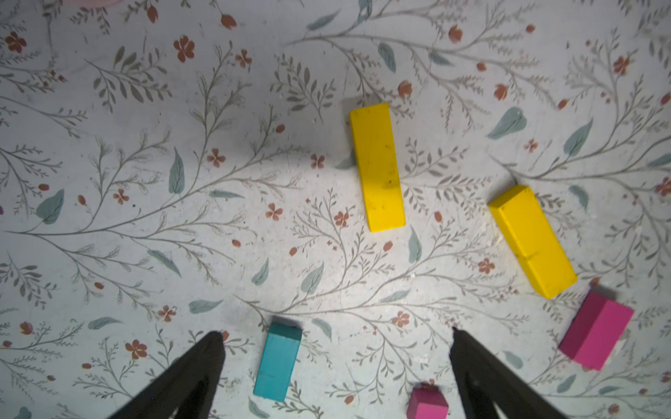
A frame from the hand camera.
Hey, is the hand aimed at the yellow block at column 377, row 166 to within about 3.2 cm? No
What does the arm have to do, in the gripper's frame, to bring its fingertips to the teal block at column 278, row 362? 4.9 cm left / 11.2 cm down / 6.2 cm forward
